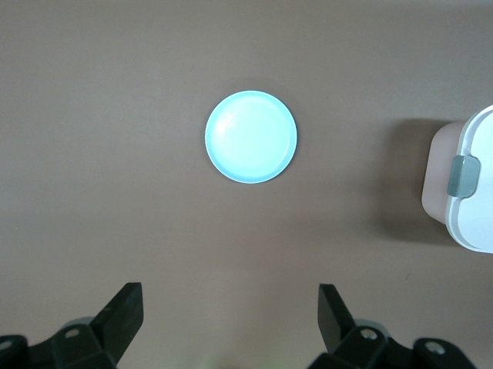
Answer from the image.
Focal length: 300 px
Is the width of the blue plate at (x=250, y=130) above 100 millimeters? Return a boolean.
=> True
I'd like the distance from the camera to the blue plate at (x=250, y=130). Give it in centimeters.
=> Approximately 60.9 centimeters
